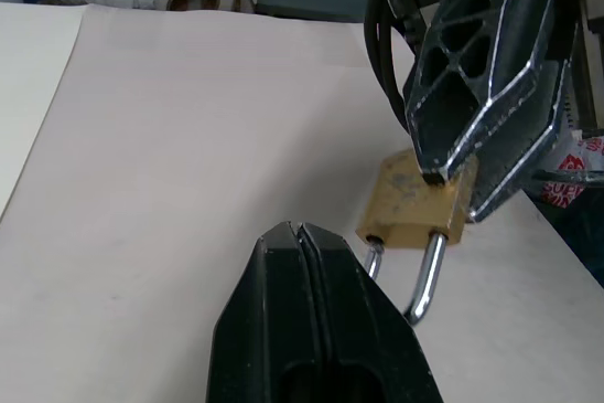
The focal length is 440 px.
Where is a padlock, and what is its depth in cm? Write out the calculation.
Position in the image: (412, 213)
Opposite edges: (365, 211), (452, 244)
Apparent span = √((452 - 365)² + (244 - 211)²) = 93 px
Physical span ≈ 2.0 cm
Distance from the camera = focal length × physical span / apparent span = 440 × 2.0 / 93 = 9.5 cm
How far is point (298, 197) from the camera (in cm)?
30.8
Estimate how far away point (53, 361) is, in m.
0.210
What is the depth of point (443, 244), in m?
0.086
